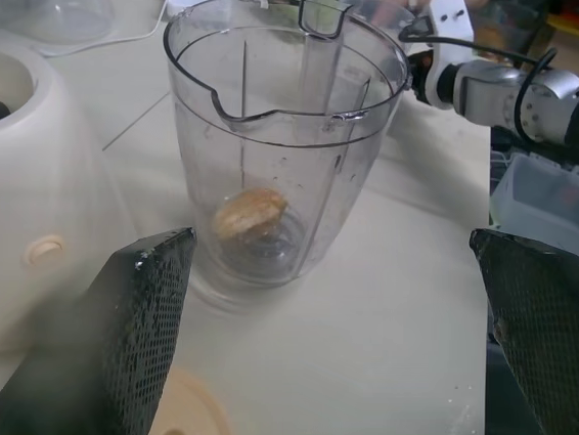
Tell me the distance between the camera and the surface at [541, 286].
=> 7.2cm
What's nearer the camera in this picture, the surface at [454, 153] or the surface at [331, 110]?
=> the surface at [331, 110]
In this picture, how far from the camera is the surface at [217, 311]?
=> 29.5cm
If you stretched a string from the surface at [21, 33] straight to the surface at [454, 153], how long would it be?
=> 53.8cm
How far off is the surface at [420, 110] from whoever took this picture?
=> 51.8cm
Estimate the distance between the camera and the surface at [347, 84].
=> 26.1cm
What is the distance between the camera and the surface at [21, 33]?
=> 48.8cm
